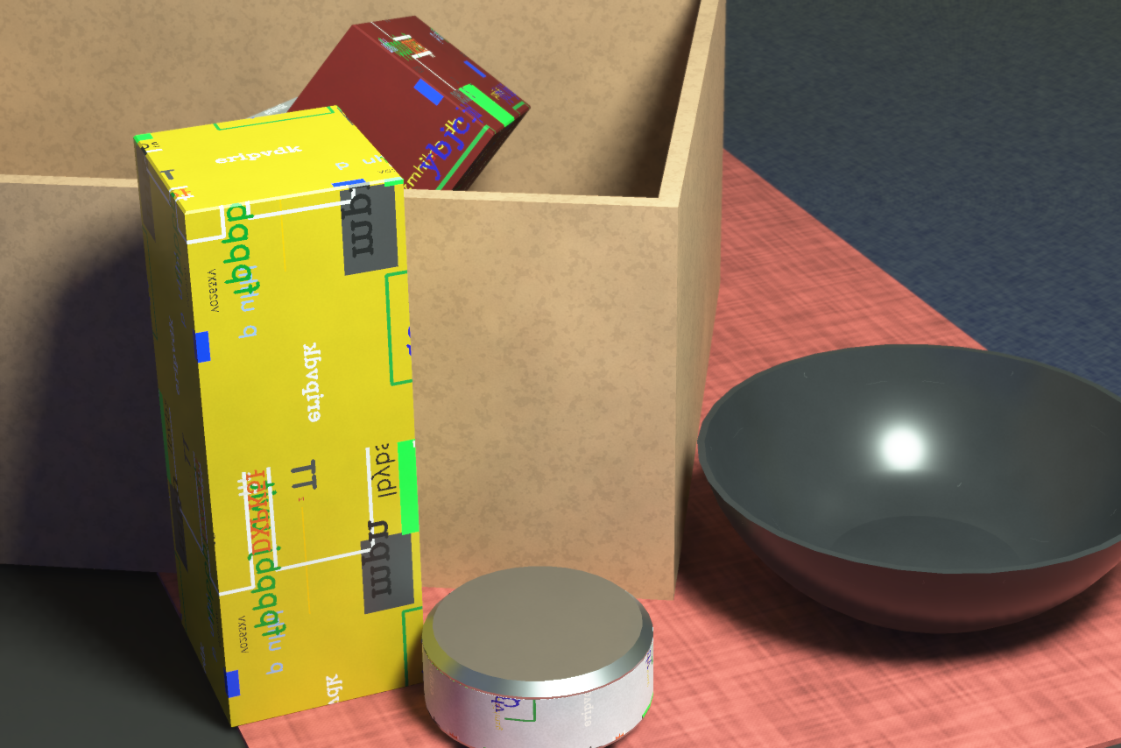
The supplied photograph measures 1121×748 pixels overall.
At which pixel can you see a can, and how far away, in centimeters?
(538, 660), 85.5 centimeters

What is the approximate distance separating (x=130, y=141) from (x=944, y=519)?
0.470 meters

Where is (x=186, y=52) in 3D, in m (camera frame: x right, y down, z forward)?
(-0.185, -0.159, 1.188)

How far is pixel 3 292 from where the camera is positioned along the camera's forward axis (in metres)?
0.927

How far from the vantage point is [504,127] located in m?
0.998

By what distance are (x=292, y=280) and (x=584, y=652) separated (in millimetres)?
172

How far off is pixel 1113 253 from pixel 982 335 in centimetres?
28.4

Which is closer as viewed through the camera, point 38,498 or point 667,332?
point 667,332

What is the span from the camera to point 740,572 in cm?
97.2

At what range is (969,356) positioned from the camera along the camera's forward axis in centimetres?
101.9

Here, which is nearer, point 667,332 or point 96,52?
point 667,332

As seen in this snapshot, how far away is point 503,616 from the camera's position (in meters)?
0.881

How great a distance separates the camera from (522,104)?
1.110 metres

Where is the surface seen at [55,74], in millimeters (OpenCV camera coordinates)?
(-253, -150, 1202)

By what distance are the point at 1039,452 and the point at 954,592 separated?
0.151 m

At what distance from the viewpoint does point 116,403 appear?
3.095ft

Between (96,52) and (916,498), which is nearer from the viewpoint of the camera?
(916,498)

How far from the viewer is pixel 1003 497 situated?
100.1cm
